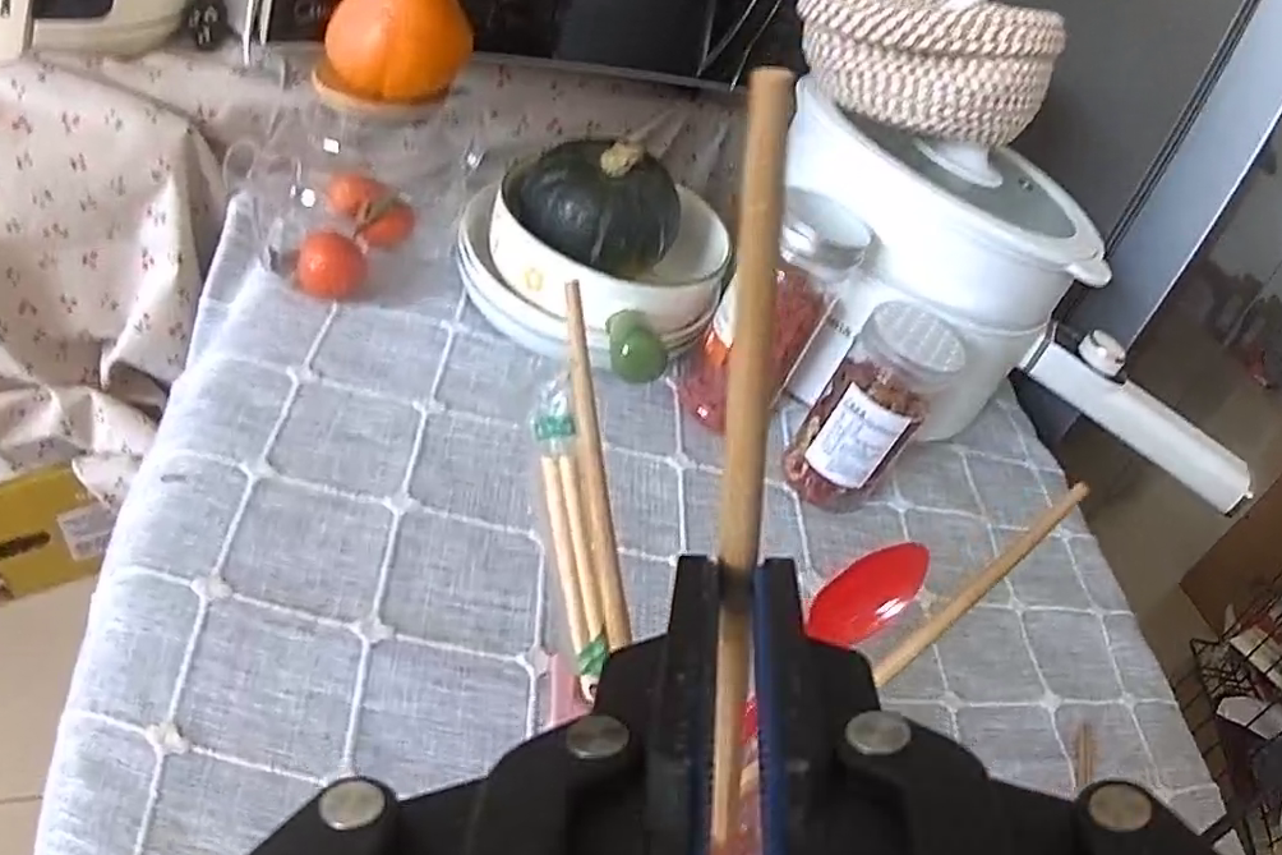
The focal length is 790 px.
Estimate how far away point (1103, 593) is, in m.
0.49
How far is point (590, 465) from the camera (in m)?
0.20
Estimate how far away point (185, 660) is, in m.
0.24
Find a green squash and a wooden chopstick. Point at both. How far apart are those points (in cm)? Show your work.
Green squash: at (600, 206), depth ≈ 43.6 cm
Wooden chopstick: at (976, 587), depth ≈ 21.3 cm
Gap across the image ≈ 21.6 cm
Depth gap = 43.6 - 21.3 = 22.3 cm
Straight-line distance = sqrt(gap across the image^2 + depth gap^2) = sqrt(21.6^2 + 22.3^2) = 31.0 cm
